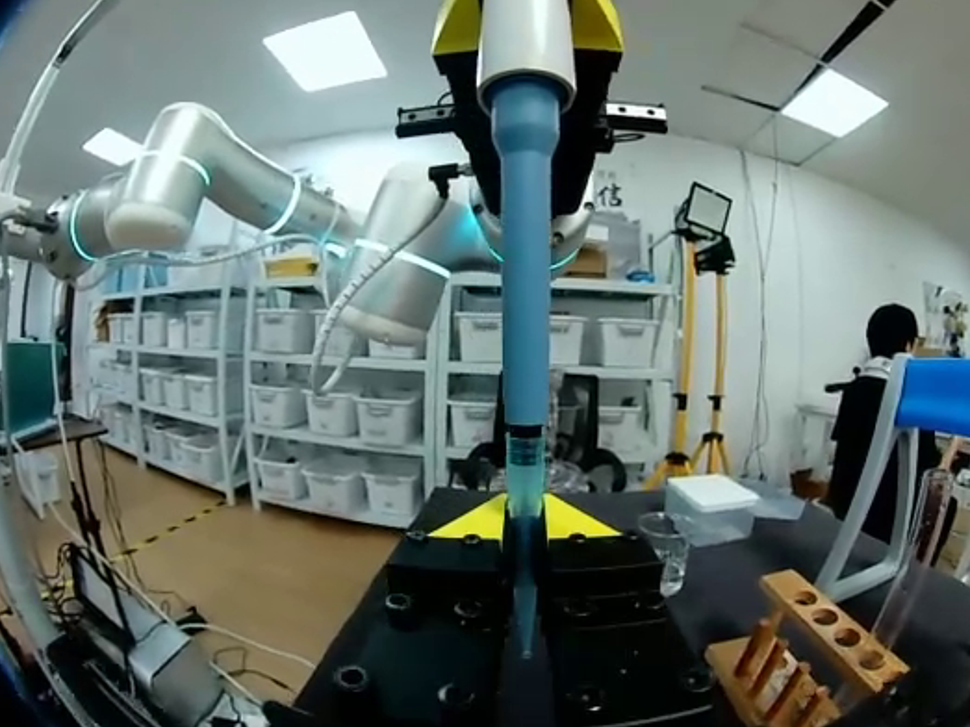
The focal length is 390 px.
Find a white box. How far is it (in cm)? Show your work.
Position in the image: (627, 338)
Endpoints: (624, 365), (627, 319)
Apparent size = √((627 - 624)² + (365 - 319)²) = 46 px
Physical size ≈ 22.3 cm
Distance = focal length × physical size / apparent size = 390 × 22.3 / 46 = 189.1 cm
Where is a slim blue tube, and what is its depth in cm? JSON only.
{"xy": [525, 106], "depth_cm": 7.1}
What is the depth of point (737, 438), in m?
2.304
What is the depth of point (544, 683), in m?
0.226
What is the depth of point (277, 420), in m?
1.812
